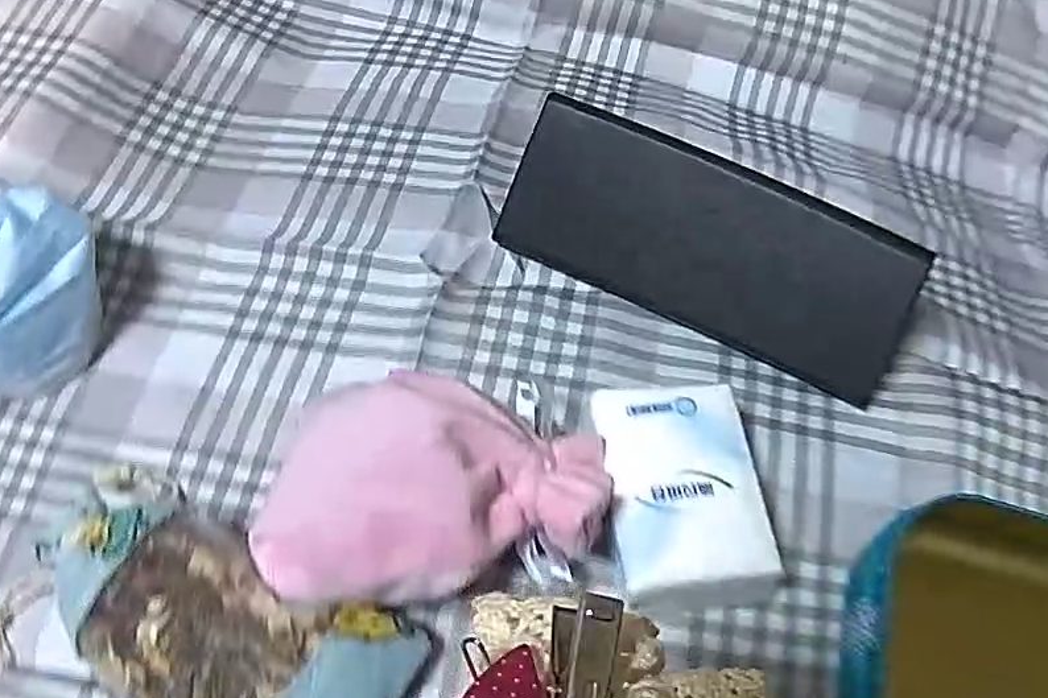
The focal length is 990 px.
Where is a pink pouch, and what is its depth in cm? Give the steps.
Location: (408, 479)
Opposite edges: (271, 487), (611, 487)
Size in pixels = 611 − 271 = 340 px
Physical size ≈ 10.4 cm
Distance = focal length × physical size ÷ size in pixels = 990 × 10.4 ÷ 340 = 30.3 cm
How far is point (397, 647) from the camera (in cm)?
28.6
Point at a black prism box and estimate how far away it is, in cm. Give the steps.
Location: (716, 247)
Opposite edges: (522, 161), (902, 331)
Size in pixels = √((902 − 522)² + (331 − 161)²) = 416 px
Physical size ≈ 16.3 cm
Distance = focal length × physical size ÷ size in pixels = 990 × 16.3 ÷ 416 = 38.8 cm
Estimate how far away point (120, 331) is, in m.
0.353
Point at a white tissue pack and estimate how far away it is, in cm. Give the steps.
Location: (693, 527)
Opposite edges: (667, 388), (707, 605)
Size in pixels = √((707 − 667)² + (605 − 388)²) = 221 px
Physical size ≈ 7.5 cm
Distance = focal length × physical size ÷ size in pixels = 990 × 7.5 ÷ 221 = 33.6 cm
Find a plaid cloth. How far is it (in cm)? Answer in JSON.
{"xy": [276, 33], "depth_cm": 45.1}
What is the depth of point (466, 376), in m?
0.360
